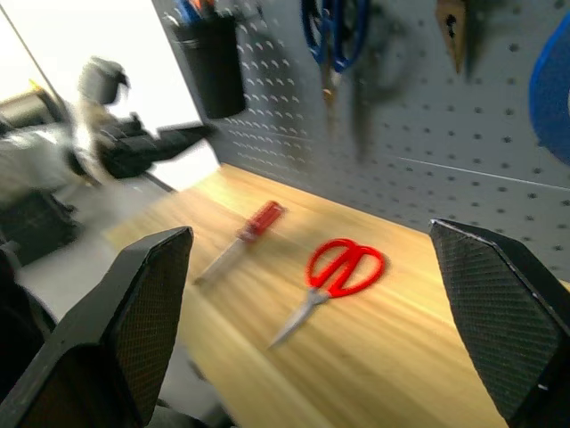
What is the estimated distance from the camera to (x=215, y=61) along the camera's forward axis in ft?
1.363

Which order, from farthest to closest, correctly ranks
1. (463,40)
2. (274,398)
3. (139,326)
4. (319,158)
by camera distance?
(319,158) > (274,398) > (463,40) > (139,326)

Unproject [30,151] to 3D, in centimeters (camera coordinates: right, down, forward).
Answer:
(-26.9, -6.8, 37.7)

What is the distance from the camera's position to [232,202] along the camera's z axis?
62.7 centimetres

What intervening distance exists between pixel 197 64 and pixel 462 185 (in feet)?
1.062

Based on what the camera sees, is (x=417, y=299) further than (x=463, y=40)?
Yes

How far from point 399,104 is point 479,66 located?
3.33 inches

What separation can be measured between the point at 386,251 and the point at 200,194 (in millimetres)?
407

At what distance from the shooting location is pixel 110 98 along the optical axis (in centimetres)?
33.0

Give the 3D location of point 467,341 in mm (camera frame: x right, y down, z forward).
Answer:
(46, 31, 85)

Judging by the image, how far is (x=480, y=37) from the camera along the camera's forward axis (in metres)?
0.261

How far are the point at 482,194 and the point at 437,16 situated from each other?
16.8cm

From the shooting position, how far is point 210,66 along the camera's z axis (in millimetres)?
418

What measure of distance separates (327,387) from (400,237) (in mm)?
202

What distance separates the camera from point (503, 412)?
7.1cm

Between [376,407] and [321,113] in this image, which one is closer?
[376,407]

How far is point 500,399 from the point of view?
0.072m

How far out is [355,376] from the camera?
306 mm

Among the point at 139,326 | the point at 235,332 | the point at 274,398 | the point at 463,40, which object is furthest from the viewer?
the point at 235,332

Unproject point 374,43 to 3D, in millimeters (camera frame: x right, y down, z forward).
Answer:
(89, -161, 330)

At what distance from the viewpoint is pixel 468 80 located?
0.285 metres

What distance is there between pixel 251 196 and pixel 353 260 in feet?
0.875

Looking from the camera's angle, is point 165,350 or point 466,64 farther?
point 466,64
